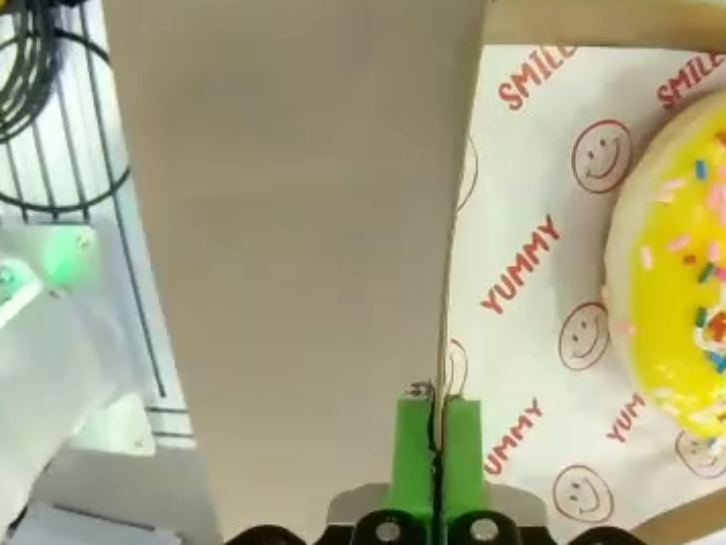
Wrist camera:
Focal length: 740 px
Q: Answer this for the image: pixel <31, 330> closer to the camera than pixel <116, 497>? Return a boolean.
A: True
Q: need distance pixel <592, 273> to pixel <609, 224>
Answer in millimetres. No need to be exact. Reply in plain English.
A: It's about 12 mm.
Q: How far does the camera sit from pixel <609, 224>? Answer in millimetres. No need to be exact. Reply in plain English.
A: Roughly 155 mm from the viewpoint.
